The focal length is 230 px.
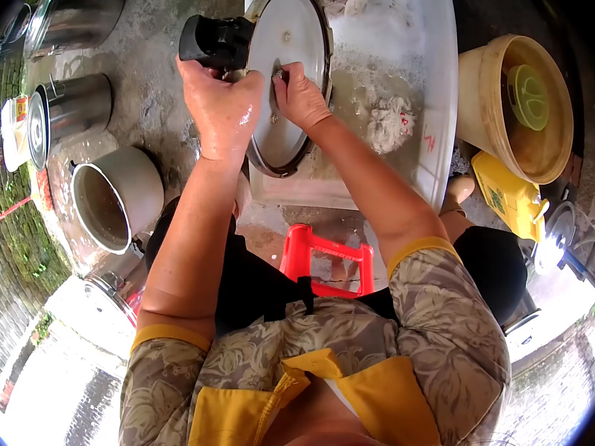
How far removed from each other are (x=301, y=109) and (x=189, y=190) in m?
0.22

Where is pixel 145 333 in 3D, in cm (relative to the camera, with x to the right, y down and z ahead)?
(-16.5, 11.9, 18.7)

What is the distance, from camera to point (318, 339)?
21.6cm

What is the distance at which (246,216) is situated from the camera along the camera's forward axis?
2.499 ft

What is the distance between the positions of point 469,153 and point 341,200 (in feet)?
1.57

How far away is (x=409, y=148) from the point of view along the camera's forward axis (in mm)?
542

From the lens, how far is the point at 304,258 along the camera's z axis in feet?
2.12

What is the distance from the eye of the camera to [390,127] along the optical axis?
0.48 metres

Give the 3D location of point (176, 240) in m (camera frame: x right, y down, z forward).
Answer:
(-0.127, 0.018, 0.217)

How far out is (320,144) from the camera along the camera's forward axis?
351 mm

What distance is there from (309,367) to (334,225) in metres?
0.57

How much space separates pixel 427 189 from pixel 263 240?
1.830 feet

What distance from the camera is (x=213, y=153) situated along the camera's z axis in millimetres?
198

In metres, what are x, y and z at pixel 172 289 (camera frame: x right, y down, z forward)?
(-0.135, 0.072, 0.214)

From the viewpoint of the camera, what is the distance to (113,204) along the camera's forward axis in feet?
2.33

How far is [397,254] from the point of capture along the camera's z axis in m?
0.27

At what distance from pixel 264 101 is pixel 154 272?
0.29 m

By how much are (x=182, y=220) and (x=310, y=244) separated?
498 mm
